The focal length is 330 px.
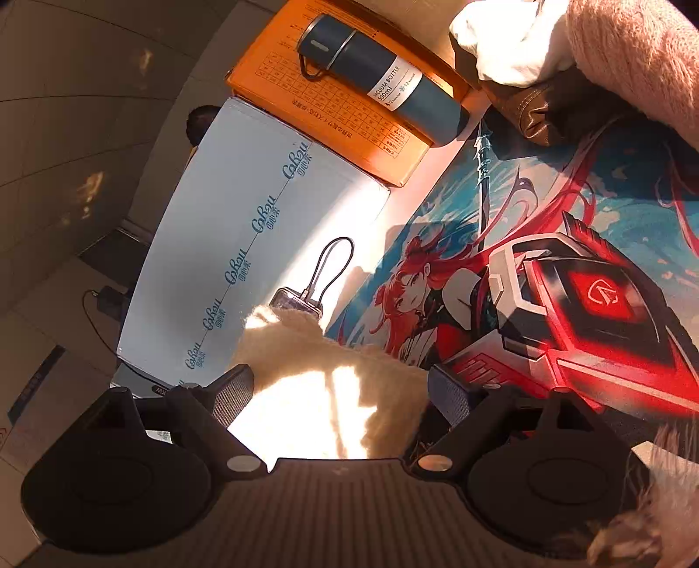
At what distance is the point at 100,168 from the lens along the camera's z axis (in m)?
2.484

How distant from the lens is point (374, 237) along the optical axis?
0.440 metres

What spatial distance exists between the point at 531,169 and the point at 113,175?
392.9cm

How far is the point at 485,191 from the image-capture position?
0.250m

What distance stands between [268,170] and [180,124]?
395.6 cm

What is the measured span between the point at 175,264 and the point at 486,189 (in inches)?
16.55

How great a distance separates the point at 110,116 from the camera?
211.2 cm

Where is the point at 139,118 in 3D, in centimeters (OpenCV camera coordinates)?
(-213.7, -185.2, 264.9)

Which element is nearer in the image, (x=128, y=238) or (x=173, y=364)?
(x=173, y=364)

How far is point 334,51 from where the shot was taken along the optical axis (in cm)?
29.6

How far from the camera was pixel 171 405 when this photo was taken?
80 millimetres

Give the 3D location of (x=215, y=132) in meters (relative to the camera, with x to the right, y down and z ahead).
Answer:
(-0.171, -0.220, 0.391)

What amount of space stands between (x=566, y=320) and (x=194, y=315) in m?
0.482

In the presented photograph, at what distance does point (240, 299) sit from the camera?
1.567 feet

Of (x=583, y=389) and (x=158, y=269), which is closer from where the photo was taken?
(x=583, y=389)

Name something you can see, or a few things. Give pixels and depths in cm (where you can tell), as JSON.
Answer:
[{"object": "printed anime desk mat", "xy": [568, 244], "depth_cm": 15.0}, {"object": "orange box", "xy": [331, 114], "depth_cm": 38.5}, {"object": "light-blue carton", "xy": [245, 227], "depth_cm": 44.3}, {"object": "blue vacuum bottle", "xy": [385, 88], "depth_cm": 32.5}, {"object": "charging phone", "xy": [297, 303]}]

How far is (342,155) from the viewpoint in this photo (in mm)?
438
